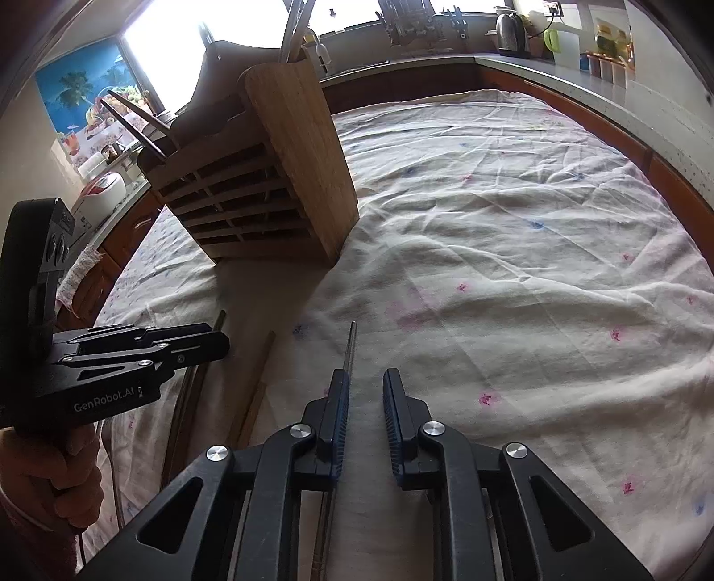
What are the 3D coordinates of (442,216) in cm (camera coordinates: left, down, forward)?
(-5.8, -6.6, 18.6)

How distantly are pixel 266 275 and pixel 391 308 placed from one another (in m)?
0.11

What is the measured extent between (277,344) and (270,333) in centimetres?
1.1

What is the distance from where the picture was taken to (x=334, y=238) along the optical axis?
187mm

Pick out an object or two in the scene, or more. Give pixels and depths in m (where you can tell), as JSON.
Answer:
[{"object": "rice cooker", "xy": [103, 188]}, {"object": "kettle", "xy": [509, 27]}, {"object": "cloth-covered table", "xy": [512, 223], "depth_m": 0.164}, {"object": "thin metal chopstick", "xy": [352, 344], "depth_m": 0.147}, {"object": "slatted wooden utensil holder", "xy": [267, 188], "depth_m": 0.145}]

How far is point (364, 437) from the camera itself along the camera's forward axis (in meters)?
0.12

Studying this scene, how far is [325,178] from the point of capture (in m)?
0.16

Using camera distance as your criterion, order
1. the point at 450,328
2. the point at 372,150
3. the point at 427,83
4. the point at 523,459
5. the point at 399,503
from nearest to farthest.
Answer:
the point at 523,459 < the point at 399,503 < the point at 450,328 < the point at 372,150 < the point at 427,83

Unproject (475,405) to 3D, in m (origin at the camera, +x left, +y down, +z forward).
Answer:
(-0.050, 0.043, 0.109)

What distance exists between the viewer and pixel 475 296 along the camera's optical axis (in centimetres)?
14.1

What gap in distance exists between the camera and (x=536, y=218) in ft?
0.53

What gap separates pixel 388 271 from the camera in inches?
6.64

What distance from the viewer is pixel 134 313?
247mm

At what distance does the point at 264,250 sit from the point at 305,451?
167 millimetres

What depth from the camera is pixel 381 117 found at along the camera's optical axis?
0.36 meters

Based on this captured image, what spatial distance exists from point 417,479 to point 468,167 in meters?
0.25

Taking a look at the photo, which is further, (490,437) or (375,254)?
(375,254)

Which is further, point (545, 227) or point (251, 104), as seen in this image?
point (545, 227)
